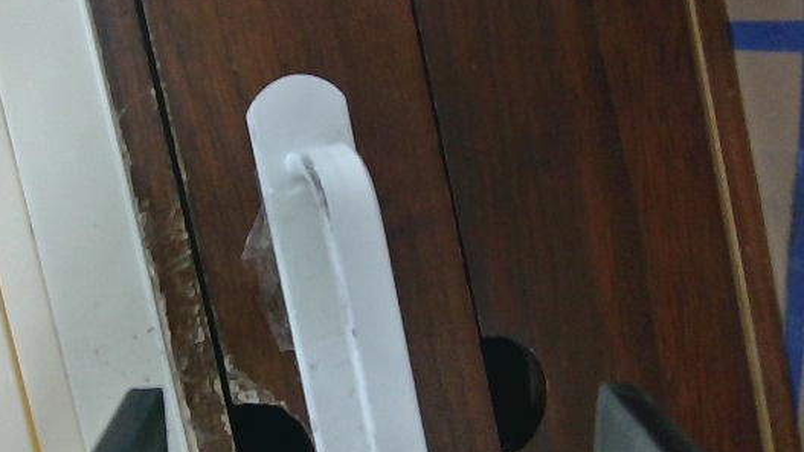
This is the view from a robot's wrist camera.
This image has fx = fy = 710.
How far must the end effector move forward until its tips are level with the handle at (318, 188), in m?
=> I'd say 0.024 meters.
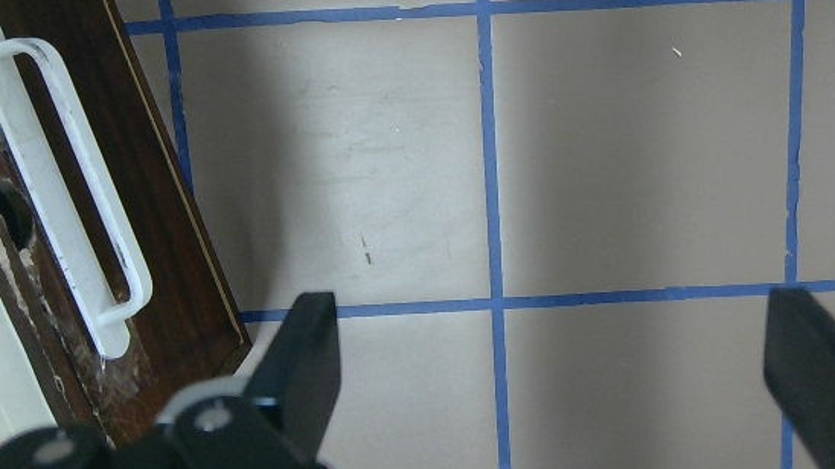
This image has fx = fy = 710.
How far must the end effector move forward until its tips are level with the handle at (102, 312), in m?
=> I'd say 0.216 meters.
